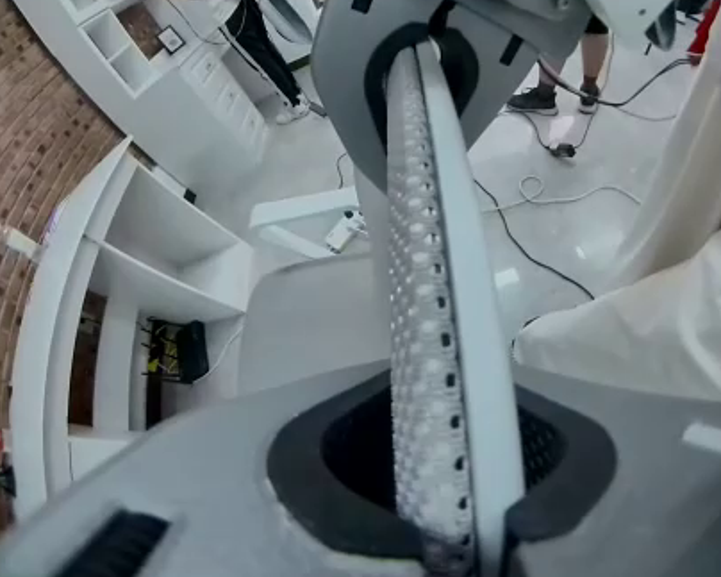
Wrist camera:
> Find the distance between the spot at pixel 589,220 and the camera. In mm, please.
about 738 mm
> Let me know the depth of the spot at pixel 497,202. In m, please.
about 0.914 m
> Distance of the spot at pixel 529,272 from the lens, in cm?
about 80.0 cm
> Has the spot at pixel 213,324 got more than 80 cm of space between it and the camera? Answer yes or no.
yes
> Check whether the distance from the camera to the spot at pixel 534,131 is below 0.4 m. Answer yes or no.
no
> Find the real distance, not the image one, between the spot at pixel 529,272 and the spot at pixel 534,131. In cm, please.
about 72.1 cm
